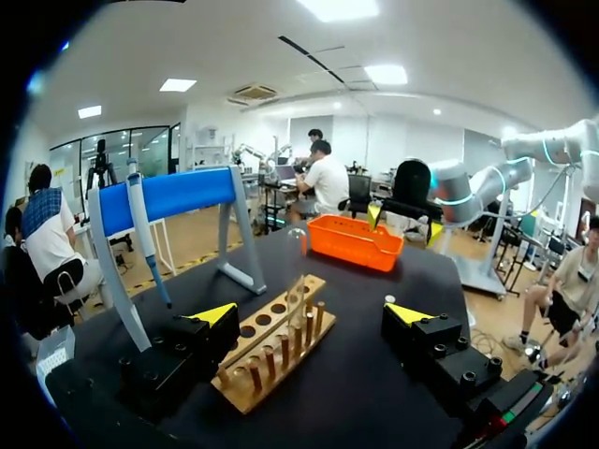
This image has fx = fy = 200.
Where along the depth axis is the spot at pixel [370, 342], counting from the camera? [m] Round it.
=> 0.30 m.
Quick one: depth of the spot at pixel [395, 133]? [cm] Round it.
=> Roughly 428 cm.
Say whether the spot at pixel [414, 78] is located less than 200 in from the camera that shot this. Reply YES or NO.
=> YES
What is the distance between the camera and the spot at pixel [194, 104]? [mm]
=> Approximately 3380 mm.
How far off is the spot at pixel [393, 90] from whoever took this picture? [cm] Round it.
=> It's roughly 274 cm from the lens.
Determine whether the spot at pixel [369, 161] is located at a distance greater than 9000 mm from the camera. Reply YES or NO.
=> NO
